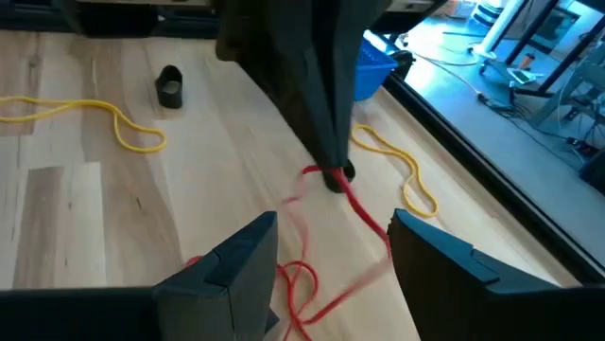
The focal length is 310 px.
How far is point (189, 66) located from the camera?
368mm

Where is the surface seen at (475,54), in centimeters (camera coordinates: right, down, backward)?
(188.5, -129.7, -342.8)

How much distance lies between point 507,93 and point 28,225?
11.204ft

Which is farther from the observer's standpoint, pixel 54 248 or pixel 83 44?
pixel 83 44

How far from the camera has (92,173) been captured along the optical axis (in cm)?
23.3

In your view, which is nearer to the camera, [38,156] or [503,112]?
[38,156]

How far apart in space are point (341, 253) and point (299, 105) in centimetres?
14.6

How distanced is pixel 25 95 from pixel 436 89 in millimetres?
2732

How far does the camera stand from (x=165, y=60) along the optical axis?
1.198ft

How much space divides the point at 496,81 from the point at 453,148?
3.22m

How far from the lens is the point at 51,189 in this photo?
21.5 centimetres

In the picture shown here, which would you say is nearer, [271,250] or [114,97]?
[271,250]

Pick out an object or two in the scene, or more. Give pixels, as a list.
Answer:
- red rubber band (363,213)

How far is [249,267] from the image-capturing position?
6.7 centimetres

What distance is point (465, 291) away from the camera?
0.205ft

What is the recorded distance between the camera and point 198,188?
247mm

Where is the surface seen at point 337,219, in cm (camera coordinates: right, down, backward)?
(2.4, 4.2, -26.2)

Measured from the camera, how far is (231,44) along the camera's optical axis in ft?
0.45
